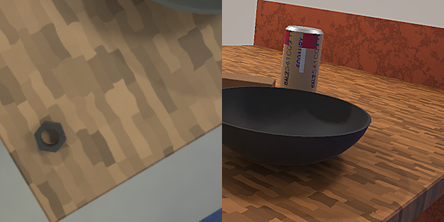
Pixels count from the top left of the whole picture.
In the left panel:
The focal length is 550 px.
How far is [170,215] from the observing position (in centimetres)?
115.2

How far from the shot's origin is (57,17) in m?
0.382

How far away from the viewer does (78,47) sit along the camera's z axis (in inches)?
15.18

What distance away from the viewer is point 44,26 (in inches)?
15.04

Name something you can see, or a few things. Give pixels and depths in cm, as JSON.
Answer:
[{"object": "nut", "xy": [50, 146], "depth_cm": 38.3}]

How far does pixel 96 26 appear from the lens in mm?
385
